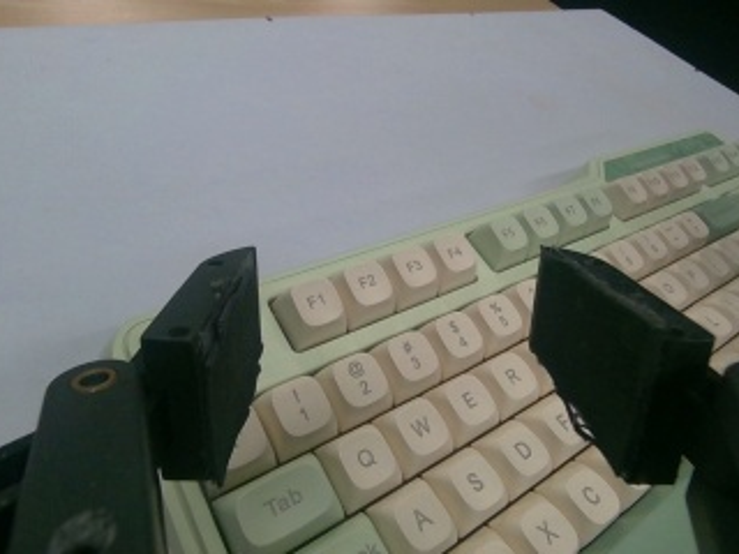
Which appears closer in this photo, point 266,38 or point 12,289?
point 12,289

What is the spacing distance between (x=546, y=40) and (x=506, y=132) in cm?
18.1

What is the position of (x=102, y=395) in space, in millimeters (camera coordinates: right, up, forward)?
(-35, -16, 65)

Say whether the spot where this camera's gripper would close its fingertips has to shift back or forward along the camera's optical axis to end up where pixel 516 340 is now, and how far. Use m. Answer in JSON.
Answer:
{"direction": "forward", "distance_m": 0.058}

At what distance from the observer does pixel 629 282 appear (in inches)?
3.37

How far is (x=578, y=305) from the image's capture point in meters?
0.091

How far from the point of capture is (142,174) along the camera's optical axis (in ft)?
0.713

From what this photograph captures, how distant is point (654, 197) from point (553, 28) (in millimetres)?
299

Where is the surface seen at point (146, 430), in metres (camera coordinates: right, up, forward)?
(-0.027, -0.019, 0.059)

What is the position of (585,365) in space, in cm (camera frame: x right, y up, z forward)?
(3.7, -1.5, 8.8)

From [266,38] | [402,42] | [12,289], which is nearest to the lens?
[12,289]

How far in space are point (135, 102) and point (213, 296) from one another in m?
0.213

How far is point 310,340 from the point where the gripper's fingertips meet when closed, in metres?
0.044

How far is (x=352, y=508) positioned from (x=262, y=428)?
2.9 cm

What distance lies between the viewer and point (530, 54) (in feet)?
1.363

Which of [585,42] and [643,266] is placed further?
[585,42]

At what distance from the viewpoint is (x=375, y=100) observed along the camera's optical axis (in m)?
0.307

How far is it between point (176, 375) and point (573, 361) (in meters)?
0.068

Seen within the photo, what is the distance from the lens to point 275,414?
12.5 cm

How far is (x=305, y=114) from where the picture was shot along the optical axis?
279 mm

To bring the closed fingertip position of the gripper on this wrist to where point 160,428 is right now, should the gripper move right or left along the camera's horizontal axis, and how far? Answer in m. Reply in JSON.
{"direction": "left", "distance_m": 0.035}

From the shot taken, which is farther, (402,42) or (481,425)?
(402,42)

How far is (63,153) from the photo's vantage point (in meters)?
0.213

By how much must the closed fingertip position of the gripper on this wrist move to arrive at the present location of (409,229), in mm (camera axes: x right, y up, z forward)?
(14, 24, 127)

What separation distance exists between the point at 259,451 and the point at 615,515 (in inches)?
3.84

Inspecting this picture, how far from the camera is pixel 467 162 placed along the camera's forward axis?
11.38 inches

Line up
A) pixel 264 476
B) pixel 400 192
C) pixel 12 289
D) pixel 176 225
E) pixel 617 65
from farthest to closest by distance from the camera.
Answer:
pixel 617 65, pixel 400 192, pixel 176 225, pixel 12 289, pixel 264 476
